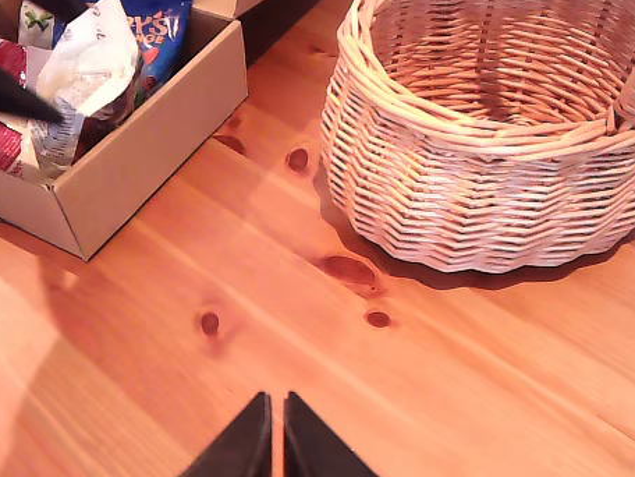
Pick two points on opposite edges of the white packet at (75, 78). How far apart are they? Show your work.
Real size: about 5.8 cm
Endpoints: (50, 53), (118, 121)
Apparent size = sqrt((118 - 50)^2 + (121 - 53)^2) = 96 px
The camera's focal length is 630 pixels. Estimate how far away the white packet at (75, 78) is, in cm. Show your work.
Depth = focal length * real size / apparent size = 630 * 5.8 / 96 = 38.1 cm
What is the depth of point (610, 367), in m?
0.349
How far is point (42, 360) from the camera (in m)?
0.378
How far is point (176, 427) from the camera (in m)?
0.345
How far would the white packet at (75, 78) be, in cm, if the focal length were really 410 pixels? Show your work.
Depth = focal length * real size / apparent size = 410 * 5.8 / 96 = 24.8 cm
